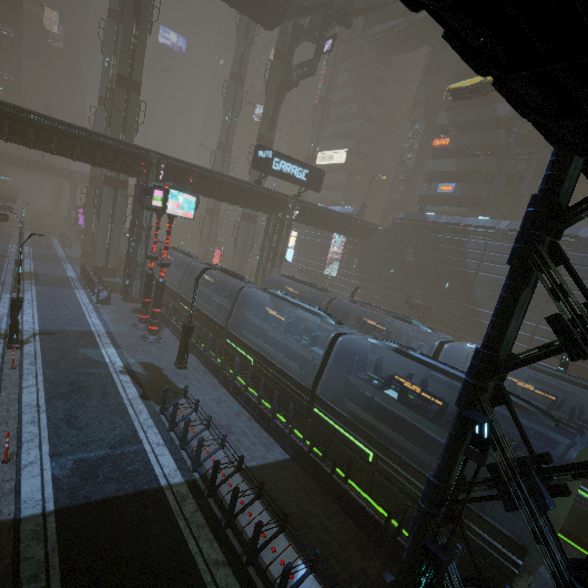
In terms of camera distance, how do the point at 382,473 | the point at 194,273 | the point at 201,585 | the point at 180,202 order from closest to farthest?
1. the point at 201,585
2. the point at 382,473
3. the point at 180,202
4. the point at 194,273

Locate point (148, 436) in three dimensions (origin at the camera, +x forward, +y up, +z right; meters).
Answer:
(12.29, -5.21, -5.33)

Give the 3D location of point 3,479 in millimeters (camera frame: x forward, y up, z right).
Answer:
(8803, -5046, -7878)

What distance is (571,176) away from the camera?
23.1 feet

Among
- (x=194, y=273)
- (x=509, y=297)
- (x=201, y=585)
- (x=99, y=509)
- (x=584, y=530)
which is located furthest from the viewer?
(x=194, y=273)

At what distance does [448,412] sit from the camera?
1233 cm

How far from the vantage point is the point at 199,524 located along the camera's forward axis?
915 centimetres

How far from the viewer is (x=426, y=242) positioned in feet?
128

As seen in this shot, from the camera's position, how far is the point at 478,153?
46.1 metres

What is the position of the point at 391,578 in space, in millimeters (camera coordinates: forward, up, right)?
(9133, -7548, 2556)

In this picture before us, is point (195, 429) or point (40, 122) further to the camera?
point (40, 122)

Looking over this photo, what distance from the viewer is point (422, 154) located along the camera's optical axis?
55010 millimetres

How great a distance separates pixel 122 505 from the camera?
907 cm

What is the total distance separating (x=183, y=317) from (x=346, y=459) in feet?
53.5

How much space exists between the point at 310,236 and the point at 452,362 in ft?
121

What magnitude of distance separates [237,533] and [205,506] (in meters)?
1.36

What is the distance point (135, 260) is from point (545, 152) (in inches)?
1721

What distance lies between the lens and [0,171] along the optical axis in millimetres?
75137

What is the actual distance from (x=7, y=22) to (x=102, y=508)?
104432 millimetres

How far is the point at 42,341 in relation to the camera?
17800mm

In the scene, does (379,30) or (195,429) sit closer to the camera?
(195,429)

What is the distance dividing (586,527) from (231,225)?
67775mm
